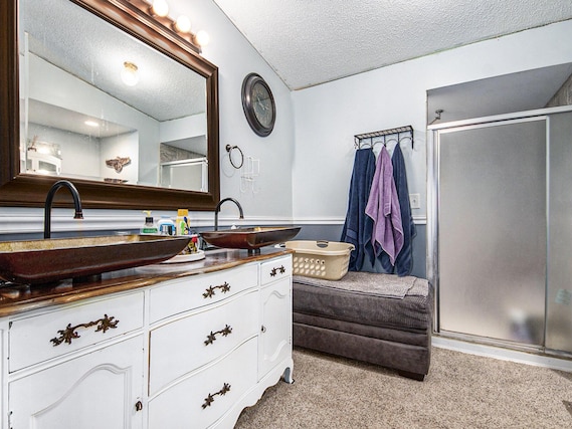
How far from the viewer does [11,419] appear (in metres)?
0.55

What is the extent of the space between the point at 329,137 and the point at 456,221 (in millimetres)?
1342

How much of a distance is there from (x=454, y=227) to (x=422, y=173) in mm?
508

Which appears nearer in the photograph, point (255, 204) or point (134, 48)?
point (134, 48)

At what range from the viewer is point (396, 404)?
60.3 inches

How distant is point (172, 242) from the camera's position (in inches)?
33.6

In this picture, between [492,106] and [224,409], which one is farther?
[492,106]

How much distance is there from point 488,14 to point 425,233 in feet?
5.23

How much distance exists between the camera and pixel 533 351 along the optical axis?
209 cm

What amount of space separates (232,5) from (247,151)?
984 mm

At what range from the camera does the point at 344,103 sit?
9.00ft

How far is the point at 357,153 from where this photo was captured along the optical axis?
2560 mm

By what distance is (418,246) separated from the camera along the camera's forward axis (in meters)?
2.42

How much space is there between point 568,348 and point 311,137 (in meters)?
2.53

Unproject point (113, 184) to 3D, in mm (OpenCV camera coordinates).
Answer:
(-783, -136, 1239)

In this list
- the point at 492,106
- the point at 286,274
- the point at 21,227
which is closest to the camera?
the point at 21,227

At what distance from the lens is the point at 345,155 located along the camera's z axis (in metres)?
2.74

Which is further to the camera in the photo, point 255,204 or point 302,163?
point 302,163

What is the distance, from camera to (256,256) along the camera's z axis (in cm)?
132

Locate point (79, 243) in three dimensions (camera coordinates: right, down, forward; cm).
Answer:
(-72, 10, 95)

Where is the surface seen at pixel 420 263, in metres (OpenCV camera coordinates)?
(1.11, 0.41, 2.40)

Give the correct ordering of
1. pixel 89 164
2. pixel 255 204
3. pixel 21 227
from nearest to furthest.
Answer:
pixel 21 227
pixel 89 164
pixel 255 204

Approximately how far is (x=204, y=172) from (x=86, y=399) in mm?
1292
